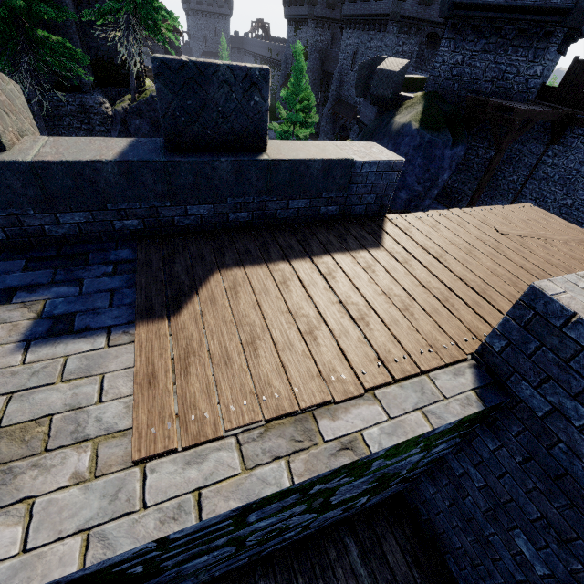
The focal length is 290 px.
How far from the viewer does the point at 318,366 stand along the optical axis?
108 inches

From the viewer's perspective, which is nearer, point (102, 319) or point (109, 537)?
point (109, 537)

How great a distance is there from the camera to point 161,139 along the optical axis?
416 centimetres

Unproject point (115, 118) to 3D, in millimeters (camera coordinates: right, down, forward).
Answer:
(-11007, -10837, 18203)

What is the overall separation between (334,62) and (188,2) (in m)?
56.2

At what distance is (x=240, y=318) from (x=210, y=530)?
175 cm

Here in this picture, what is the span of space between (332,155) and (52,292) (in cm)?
403

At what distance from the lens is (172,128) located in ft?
11.9

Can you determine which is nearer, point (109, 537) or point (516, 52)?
point (109, 537)

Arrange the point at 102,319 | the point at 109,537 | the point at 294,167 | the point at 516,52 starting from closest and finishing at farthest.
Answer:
the point at 109,537
the point at 102,319
the point at 294,167
the point at 516,52

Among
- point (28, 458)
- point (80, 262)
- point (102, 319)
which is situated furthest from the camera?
point (80, 262)

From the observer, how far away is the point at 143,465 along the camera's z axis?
2045mm

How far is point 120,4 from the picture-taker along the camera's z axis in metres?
13.9

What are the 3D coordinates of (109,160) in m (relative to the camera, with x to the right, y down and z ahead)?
(-2.12, -1.53, 3.38)

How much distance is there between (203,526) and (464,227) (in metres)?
5.78

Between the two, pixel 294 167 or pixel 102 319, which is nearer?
pixel 102 319

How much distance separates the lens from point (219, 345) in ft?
9.23

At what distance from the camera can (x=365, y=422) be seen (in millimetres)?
2434

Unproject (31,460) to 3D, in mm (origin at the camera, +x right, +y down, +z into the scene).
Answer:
(-1765, 1141, 1979)

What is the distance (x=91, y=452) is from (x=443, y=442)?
3.13m

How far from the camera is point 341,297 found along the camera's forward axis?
11.6 ft

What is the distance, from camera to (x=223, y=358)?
8.89 feet

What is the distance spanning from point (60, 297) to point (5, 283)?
27.0 inches
